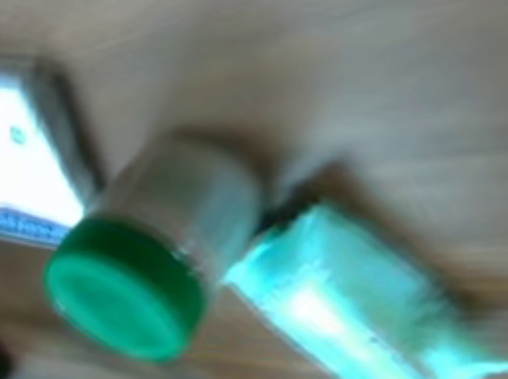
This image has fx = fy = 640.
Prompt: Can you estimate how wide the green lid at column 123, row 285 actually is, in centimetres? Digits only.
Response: 6.1

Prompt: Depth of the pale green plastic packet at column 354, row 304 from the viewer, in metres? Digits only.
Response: 0.276

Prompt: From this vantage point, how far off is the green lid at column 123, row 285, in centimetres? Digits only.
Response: 23.9

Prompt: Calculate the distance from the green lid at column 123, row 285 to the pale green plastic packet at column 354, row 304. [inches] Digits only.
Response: 3.9

